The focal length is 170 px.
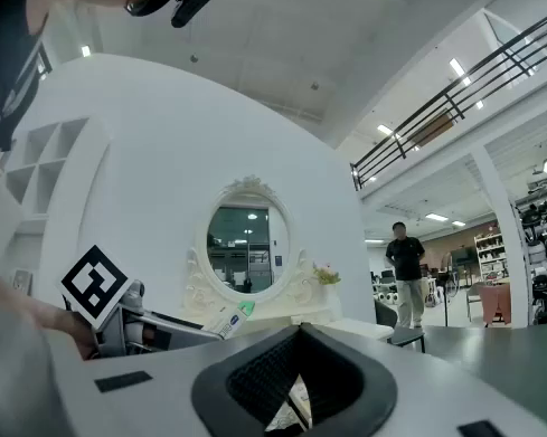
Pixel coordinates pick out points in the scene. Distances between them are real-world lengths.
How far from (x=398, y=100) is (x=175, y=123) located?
476.5 cm

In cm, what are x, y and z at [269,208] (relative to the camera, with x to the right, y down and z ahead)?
(-2.7, -6.0, 101.8)

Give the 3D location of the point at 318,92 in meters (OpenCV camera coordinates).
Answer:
(1.003, -3.215, 3.726)

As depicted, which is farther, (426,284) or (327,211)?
(426,284)

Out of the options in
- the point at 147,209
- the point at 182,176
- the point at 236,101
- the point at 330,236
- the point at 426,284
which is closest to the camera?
the point at 147,209

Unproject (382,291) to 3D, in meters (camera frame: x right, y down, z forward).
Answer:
(3.236, 2.151, 4.123)

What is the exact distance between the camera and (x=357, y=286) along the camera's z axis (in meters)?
0.991

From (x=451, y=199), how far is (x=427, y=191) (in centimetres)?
117.8

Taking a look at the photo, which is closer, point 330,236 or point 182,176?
point 182,176

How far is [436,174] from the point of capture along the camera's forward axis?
1933mm

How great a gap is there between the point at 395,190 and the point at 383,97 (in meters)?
2.248

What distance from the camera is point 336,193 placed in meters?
1.227

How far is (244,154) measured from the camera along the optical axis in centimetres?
107.2

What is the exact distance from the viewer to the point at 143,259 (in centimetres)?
69.2

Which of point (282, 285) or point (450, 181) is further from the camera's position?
point (450, 181)

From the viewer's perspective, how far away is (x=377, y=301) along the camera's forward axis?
100.4cm

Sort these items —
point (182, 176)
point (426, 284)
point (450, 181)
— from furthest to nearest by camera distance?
point (426, 284) → point (450, 181) → point (182, 176)

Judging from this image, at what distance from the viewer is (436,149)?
1.742 m

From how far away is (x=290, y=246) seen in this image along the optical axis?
0.950 metres

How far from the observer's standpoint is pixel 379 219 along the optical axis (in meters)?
3.709

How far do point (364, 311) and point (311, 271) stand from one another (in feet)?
1.701

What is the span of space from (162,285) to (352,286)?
1.090m

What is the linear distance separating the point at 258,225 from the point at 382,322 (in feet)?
3.640
